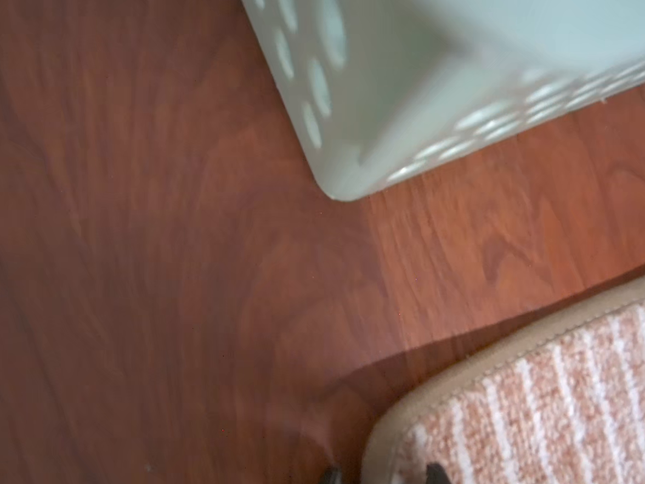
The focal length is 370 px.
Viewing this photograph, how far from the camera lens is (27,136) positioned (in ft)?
0.322

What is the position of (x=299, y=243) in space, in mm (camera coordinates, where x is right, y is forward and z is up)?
(-5, 103, -1)

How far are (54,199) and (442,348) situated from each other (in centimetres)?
10.4

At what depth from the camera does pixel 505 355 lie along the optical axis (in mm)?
107

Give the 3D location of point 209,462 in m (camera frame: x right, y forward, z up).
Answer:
(-0.027, 0.094, -0.051)

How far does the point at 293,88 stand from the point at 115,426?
8.4 cm

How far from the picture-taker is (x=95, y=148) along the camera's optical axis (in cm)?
10.0

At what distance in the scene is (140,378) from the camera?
0.095 meters

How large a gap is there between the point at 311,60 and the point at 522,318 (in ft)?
0.311

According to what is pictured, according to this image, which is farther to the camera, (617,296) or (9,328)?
(617,296)

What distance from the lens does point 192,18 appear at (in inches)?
4.19

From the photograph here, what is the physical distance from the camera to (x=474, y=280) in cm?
11.0

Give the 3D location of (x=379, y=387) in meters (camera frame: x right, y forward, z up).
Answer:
(0.017, 0.102, -0.039)

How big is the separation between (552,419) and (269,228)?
10.5 cm

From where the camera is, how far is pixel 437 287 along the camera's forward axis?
0.108 meters

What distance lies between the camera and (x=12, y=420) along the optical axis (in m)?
0.091

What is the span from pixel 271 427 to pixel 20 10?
10.9 cm

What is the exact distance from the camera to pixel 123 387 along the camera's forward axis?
94mm

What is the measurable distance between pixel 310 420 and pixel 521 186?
95 mm
